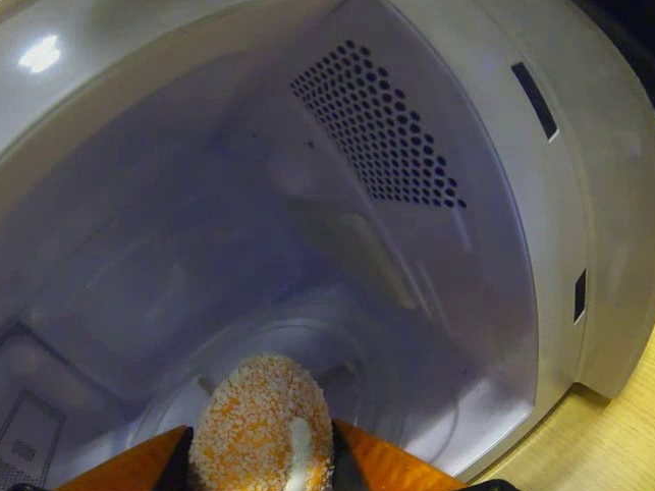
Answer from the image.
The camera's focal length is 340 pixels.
sensor-to-microwave oven seen at (234, 223) distance ... 27.8 cm
nearest pick (the turntable plate seen at (418, 426), the spot at pixel (206, 446)) ... the spot at pixel (206, 446)
the spot at pixel (483, 256) camera depth ... 9.7 cm
the spot at pixel (382, 389) ↔ the microwave oven seen at (234, 223) distance ... 19.7 cm
depth reading for the spot at pixel (461, 339) ... 14.8 cm
direct distance the turntable plate seen at (418, 426)–the spot at pixel (395, 485) ... 6.9 cm
lens-to-spot at pixel (190, 452) distance ... 9.5 cm
